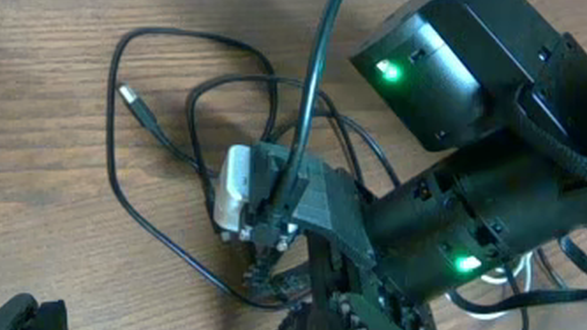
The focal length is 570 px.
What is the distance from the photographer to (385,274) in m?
0.299

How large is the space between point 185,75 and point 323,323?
1.082 feet

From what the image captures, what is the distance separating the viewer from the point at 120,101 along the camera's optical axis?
1.236 ft

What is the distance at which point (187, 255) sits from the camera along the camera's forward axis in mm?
370

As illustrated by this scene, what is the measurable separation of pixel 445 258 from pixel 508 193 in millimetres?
43

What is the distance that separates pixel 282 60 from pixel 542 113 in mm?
260

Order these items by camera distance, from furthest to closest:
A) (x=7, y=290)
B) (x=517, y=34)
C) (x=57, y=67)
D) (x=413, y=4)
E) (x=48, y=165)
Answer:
(x=57, y=67) → (x=48, y=165) → (x=7, y=290) → (x=413, y=4) → (x=517, y=34)

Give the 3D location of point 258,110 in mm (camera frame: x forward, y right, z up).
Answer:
(438, -28, 42)

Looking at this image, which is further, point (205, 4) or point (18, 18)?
point (205, 4)

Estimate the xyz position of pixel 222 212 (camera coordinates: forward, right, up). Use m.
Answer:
(0.278, -0.035, -0.023)

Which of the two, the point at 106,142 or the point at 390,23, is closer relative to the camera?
the point at 390,23

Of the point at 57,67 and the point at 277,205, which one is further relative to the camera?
the point at 57,67

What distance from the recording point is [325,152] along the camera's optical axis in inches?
18.16

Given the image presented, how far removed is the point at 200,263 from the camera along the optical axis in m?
0.373

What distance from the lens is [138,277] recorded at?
0.347 metres

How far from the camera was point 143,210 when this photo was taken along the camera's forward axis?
14.26 inches

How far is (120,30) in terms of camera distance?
15.48 inches

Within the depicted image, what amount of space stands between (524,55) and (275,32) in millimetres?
266

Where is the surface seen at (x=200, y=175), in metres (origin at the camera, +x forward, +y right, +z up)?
(0.392, -0.065, -0.007)

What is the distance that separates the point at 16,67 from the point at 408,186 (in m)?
0.247

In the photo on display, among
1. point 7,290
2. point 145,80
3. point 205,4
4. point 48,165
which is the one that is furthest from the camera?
point 205,4

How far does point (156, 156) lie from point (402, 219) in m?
0.170

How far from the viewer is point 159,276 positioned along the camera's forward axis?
1.166 feet
